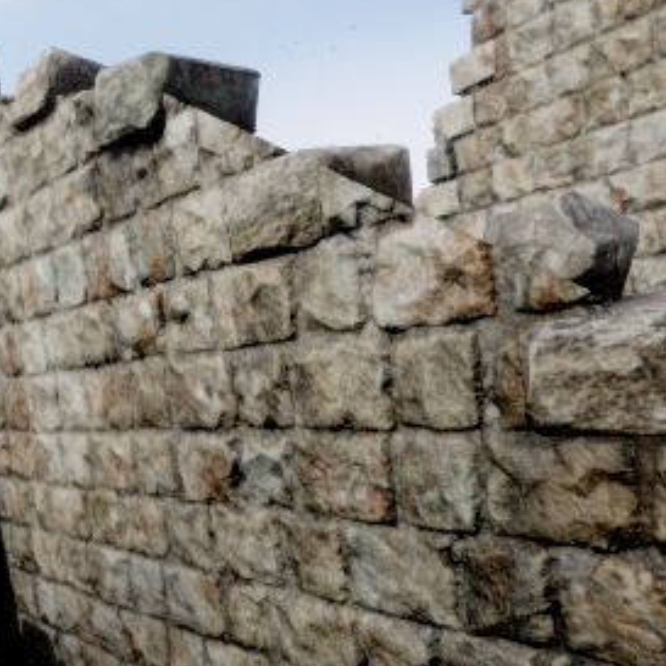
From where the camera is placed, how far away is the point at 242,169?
4.41 metres

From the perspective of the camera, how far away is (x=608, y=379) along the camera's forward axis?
3126 mm

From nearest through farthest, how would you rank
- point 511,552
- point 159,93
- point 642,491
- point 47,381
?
point 642,491, point 511,552, point 159,93, point 47,381

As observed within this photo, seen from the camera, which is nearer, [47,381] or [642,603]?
[642,603]

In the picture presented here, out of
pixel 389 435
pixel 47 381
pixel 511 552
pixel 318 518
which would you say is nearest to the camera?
pixel 511 552

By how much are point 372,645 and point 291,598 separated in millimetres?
591

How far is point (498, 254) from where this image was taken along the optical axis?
11.3 feet

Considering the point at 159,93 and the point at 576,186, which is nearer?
the point at 159,93

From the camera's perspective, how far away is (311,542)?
4.28m

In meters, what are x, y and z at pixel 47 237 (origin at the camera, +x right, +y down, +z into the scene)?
(-2.25, -0.75, 5.99)

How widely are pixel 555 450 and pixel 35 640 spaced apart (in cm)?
591

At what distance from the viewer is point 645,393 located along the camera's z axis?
3.05 metres

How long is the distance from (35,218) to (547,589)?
15.4 ft

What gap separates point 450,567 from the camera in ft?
12.1

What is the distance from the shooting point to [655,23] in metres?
7.95

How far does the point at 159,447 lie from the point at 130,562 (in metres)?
1.10

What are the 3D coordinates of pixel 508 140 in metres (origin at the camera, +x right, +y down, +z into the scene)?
(1.74, -1.96, 9.20)

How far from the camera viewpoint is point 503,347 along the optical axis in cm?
346

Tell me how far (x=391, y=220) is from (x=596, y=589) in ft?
5.90

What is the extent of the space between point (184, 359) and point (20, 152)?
258cm

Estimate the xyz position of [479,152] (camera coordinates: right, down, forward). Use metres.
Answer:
(1.50, -1.91, 9.51)

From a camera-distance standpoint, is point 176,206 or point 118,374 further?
point 118,374

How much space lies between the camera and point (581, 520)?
328cm
